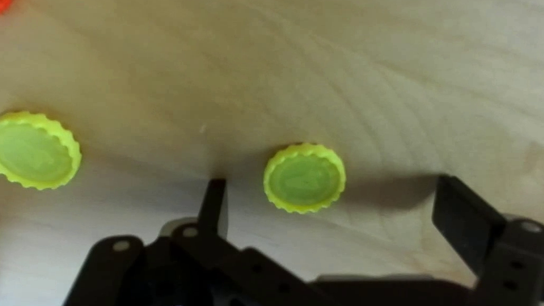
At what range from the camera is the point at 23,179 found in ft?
0.47

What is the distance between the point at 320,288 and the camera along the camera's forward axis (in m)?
0.09

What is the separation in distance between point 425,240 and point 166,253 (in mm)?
127

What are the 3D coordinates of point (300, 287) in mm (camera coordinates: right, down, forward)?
(6, 29, 86)

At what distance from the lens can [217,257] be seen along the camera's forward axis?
10.1 cm

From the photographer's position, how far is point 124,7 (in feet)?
0.37

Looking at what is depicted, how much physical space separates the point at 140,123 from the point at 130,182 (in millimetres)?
30

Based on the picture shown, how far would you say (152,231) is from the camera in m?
0.17

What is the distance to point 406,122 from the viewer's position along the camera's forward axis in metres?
0.14

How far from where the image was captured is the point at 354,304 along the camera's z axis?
89mm

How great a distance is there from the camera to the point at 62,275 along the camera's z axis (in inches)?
7.46

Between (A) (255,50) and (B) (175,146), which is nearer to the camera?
(A) (255,50)

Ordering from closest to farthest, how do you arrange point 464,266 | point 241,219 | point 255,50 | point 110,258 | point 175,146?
point 110,258
point 255,50
point 175,146
point 241,219
point 464,266

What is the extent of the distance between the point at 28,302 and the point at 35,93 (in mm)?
133

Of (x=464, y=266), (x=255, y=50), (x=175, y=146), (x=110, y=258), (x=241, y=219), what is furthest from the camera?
(x=464, y=266)

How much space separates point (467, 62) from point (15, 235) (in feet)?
0.64

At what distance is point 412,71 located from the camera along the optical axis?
0.13 meters

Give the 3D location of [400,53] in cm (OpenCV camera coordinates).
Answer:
(4.2, -3.3, 12.7)

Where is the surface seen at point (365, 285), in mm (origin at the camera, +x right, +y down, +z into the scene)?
(23, 32, 95)

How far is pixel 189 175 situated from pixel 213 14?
65mm

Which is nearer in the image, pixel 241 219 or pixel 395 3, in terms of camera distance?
pixel 395 3

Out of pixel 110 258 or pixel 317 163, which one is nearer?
pixel 110 258

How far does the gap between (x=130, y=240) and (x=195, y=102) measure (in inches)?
2.01
